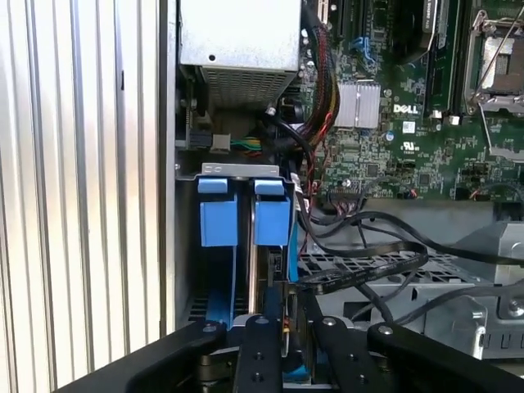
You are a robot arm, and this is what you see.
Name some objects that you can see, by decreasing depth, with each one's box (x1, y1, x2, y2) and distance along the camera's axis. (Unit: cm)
- green motherboard: [300, 0, 524, 200]; 34.1 cm
- black cable: [356, 176, 409, 212]; 33.7 cm
- black cable: [299, 215, 348, 239]; 33.3 cm
- black cable: [310, 214, 346, 227]; 33.0 cm
- silver heat sink: [334, 82, 381, 129]; 31.6 cm
- black cable: [351, 269, 418, 321]; 26.8 cm
- multicolored wire bundle: [266, 7, 340, 196]; 26.2 cm
- multicolored wire bundle: [231, 137, 262, 156]; 25.6 cm
- black cable: [395, 280, 524, 325]; 23.5 cm
- black cable: [296, 193, 428, 295]; 18.8 cm
- silver heat sink: [180, 0, 301, 108]; 16.7 cm

